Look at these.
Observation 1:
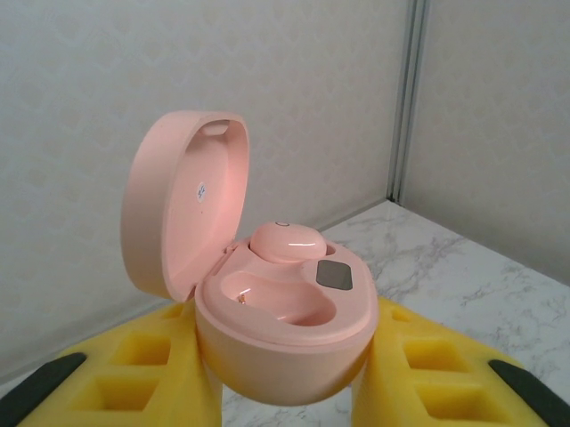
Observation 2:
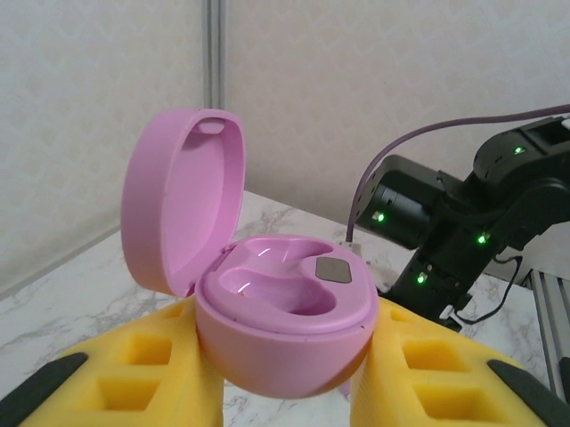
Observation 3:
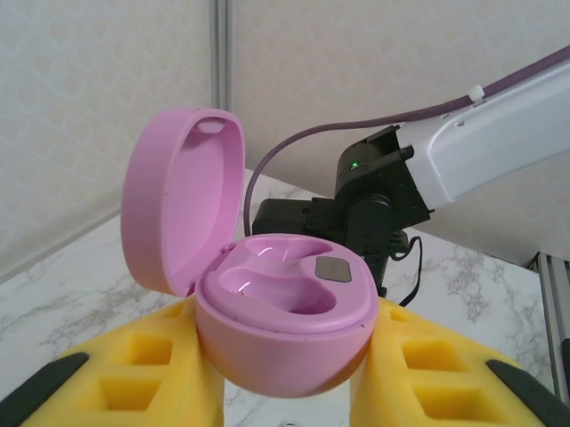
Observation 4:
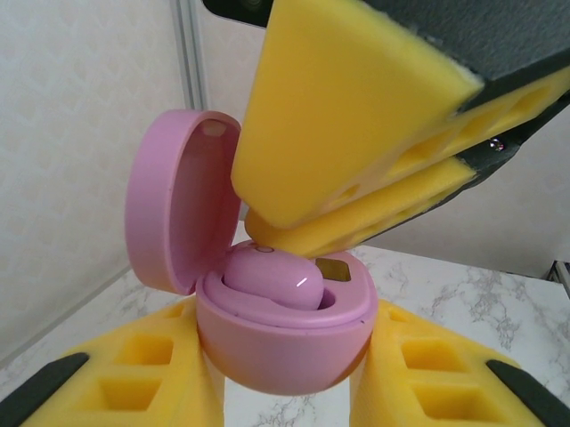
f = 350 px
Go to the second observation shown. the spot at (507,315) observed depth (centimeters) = 55
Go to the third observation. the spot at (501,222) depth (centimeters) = 66
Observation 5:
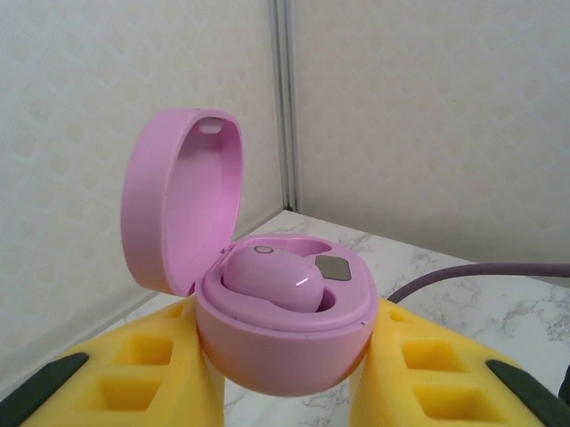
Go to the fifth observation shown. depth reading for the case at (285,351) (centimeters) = 6
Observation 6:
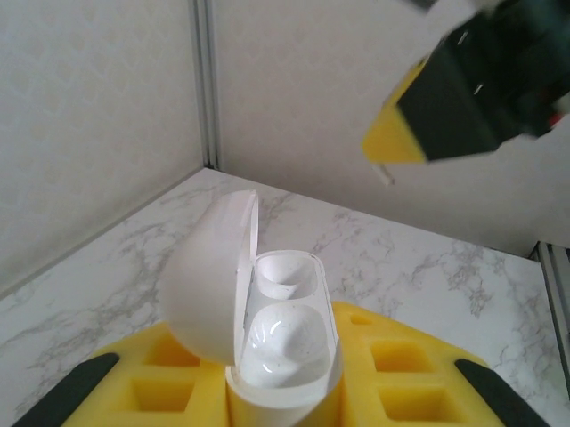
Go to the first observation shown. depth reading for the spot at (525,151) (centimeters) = 70
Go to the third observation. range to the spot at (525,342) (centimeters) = 48
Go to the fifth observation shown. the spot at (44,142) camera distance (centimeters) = 44
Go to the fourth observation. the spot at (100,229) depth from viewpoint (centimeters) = 59
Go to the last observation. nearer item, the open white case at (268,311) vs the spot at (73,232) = open white case at (268,311)
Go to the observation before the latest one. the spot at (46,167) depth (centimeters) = 45
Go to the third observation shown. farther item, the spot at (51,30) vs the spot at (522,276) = spot at (522,276)
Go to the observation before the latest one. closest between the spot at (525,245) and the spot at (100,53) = spot at (100,53)
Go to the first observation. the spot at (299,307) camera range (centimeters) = 7
